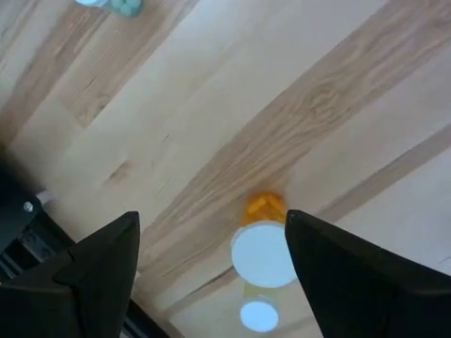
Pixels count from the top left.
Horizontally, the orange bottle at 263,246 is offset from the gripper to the right.
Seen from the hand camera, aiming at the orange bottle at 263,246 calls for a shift down.
